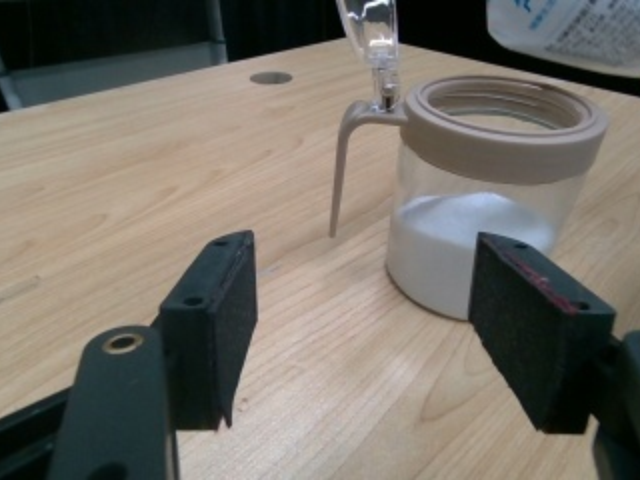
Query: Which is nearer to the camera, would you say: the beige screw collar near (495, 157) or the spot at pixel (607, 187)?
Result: beige screw collar near (495, 157)
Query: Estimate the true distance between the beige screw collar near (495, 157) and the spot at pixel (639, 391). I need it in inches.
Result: 4.3
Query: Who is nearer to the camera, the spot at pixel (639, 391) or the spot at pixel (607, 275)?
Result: spot at pixel (639, 391)
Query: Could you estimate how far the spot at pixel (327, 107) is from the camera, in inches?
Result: 16.9
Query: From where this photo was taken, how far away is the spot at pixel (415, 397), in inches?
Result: 6.8
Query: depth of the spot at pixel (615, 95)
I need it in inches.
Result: 18.4
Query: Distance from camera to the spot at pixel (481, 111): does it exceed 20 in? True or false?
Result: false
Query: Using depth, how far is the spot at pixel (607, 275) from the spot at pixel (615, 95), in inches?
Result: 13.3
